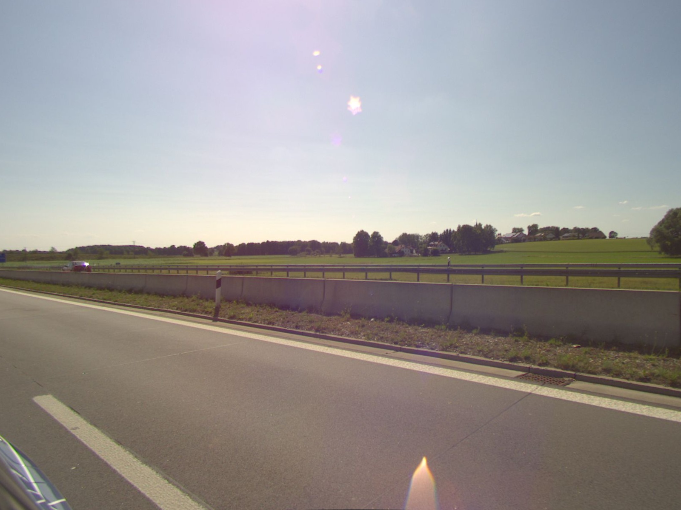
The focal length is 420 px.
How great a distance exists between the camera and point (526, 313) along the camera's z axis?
6.98 m

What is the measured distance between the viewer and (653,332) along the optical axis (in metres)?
5.68

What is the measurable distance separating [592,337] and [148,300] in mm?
14278

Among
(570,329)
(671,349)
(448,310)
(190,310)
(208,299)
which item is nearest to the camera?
(671,349)

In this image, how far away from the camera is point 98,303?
17060 millimetres

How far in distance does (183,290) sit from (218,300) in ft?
8.80

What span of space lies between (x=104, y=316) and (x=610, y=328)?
40.4 feet

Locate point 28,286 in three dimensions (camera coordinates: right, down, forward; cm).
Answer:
(-2047, 199, 2892)

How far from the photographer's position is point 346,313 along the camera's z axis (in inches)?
373

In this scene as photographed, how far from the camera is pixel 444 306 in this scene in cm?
808

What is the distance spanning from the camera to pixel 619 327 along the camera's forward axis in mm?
5996

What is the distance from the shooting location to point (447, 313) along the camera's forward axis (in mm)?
7939

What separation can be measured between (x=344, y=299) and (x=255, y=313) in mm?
2653

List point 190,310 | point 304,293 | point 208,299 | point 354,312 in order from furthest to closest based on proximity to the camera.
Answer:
point 208,299 → point 190,310 → point 304,293 → point 354,312

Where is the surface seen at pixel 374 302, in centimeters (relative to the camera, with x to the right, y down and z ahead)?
(75, 101, 927)

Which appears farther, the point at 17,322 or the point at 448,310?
the point at 17,322

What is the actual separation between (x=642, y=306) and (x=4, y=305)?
20.3 meters

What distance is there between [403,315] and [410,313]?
157 millimetres

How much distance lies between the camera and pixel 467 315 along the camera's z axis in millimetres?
7697

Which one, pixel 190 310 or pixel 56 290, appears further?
pixel 56 290

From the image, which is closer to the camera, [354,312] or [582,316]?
[582,316]

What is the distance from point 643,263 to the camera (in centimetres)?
1586

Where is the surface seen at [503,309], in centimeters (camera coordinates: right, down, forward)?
(282, 92, 722)
